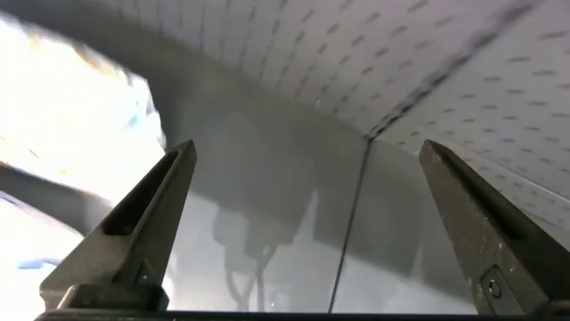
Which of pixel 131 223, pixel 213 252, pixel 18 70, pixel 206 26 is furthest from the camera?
pixel 206 26

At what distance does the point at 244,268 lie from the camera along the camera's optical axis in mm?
268

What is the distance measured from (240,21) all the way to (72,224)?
244 mm

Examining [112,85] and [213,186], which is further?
[213,186]

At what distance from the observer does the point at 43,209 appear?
24.4 centimetres

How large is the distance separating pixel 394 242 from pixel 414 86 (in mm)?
171

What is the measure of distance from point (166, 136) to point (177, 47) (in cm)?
12.3

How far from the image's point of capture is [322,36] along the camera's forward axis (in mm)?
288

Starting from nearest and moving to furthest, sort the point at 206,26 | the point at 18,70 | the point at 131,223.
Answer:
the point at 131,223 < the point at 18,70 < the point at 206,26

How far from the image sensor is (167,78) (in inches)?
12.82

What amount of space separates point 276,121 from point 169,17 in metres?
0.166

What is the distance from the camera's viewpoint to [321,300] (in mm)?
277

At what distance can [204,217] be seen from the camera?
0.909 feet

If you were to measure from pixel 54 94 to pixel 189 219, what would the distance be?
0.462 feet

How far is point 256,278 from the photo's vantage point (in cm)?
26.8

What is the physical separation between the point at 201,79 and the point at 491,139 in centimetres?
33.3

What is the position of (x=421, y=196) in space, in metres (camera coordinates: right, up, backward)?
(0.177, -0.045, -0.372)

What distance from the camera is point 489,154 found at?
13.45 inches

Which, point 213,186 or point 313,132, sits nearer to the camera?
point 213,186

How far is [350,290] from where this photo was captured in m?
0.289

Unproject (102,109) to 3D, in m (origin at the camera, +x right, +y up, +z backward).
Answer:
(-0.126, 0.037, -0.205)

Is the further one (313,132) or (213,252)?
(313,132)

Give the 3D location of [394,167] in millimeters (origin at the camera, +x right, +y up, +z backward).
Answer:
(143, -7, -376)
